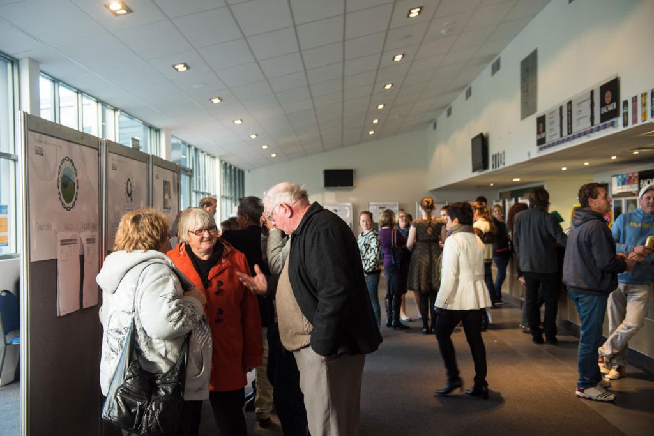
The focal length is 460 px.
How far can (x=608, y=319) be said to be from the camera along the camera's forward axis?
15.9ft

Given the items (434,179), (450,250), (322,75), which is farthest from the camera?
(434,179)

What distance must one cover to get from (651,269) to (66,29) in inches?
220

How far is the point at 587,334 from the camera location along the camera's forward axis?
353cm

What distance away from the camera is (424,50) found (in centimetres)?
765

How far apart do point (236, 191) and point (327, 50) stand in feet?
34.9

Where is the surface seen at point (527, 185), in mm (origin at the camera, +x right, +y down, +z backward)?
(5146, -834, -11688)

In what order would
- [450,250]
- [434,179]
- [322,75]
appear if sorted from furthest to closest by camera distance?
[434,179]
[322,75]
[450,250]

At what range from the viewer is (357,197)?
16594 mm

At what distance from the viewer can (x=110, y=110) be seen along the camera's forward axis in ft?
23.0

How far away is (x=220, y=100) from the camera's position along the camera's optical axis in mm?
7469

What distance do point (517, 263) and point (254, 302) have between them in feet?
18.6

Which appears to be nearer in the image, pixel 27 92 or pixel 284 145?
pixel 27 92

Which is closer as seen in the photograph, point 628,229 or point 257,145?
point 628,229

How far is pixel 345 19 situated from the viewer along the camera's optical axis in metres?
5.43

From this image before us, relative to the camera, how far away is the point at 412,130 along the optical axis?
16203mm

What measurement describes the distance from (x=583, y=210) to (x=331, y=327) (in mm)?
2751

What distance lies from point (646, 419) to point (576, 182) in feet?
27.3

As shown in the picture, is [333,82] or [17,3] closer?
[17,3]

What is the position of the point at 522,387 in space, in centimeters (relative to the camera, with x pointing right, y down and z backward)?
(170, 147, -396)

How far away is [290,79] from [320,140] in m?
6.72

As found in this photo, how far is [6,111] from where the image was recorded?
192 inches

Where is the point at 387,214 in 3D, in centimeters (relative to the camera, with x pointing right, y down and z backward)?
(82, -4, -613)
